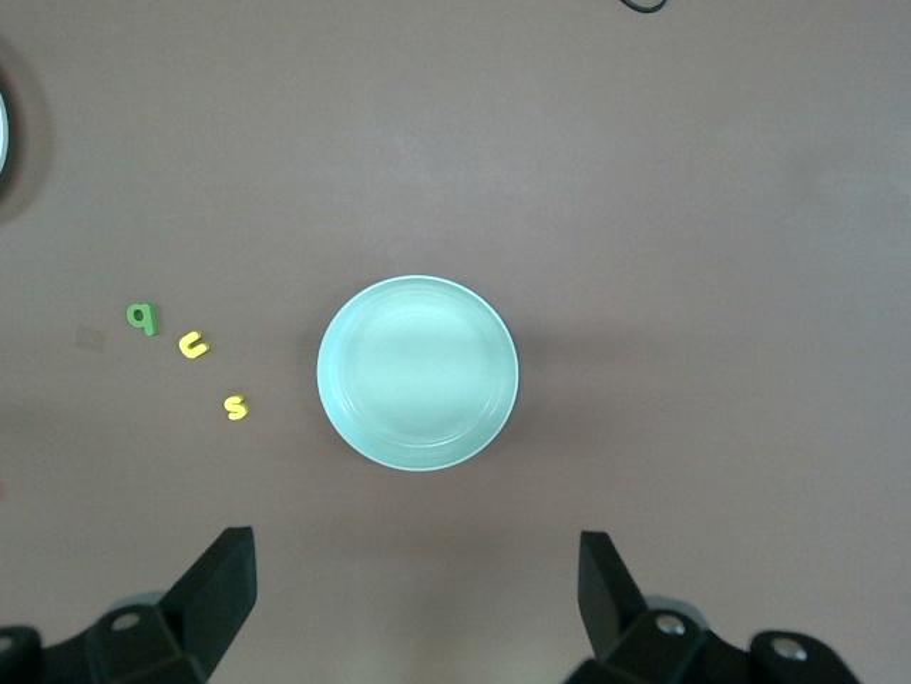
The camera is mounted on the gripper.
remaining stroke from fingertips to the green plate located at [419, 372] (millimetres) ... 403
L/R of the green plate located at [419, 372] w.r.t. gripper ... left
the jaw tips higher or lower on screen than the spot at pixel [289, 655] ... higher
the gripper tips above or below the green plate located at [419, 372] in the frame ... below
